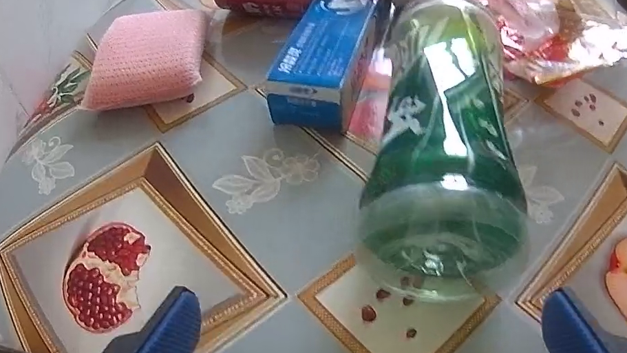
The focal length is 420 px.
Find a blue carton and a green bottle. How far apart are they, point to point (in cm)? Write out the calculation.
Blue carton: pixel (328, 57), depth: about 24.5 cm
Green bottle: pixel (446, 154), depth: about 15.2 cm
Gap across the image: about 8.1 cm
Depth gap = 24.5 - 15.2 = 9.3 cm
Straight-line distance = sqrt(gap across the image^2 + depth gap^2) = sqrt(8.1^2 + 9.3^2) = 12.3 cm
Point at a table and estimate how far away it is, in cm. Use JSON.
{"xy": [256, 162], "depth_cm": 23.5}
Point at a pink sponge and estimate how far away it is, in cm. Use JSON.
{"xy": [146, 61], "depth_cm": 24.7}
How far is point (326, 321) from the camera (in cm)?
17.8
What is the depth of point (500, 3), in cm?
27.0
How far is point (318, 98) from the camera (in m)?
0.233
